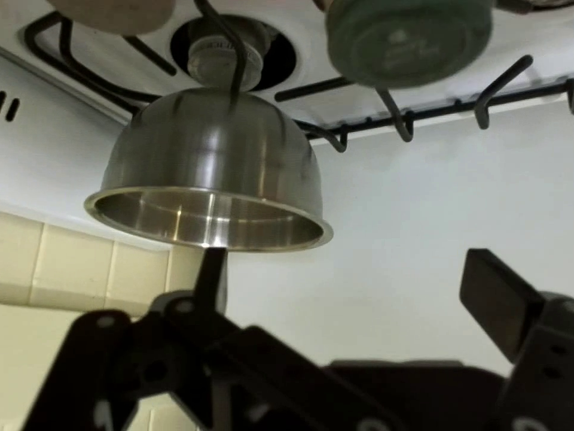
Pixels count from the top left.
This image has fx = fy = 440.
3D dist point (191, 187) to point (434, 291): 26cm.
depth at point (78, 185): 40cm.
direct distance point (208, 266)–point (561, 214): 34cm.
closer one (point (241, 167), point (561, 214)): Point (241, 167).
